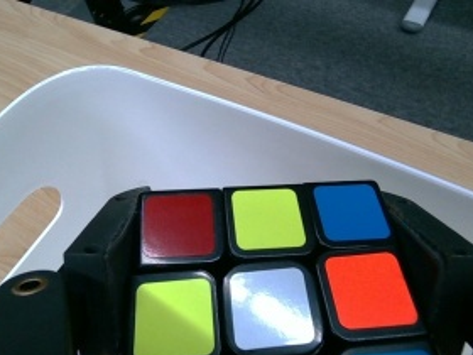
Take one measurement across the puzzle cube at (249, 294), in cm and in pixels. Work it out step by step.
True span ≈ 5.9 cm
Edges: (131, 296), (409, 292)
Span in pixels = √((409 - 131)² + (296 - 292)²) = 278 px
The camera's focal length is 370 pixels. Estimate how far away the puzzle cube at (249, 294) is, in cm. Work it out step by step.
Depth = focal length × true span / span in pixels = 370 × 5.9 / 278 = 7.9 cm
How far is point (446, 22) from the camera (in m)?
1.267
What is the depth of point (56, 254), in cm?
19.8
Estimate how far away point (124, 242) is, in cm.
7.9
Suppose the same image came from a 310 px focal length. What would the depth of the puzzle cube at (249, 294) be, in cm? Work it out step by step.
Depth = focal length × true span / span in pixels = 310 × 5.9 / 278 = 6.6 cm
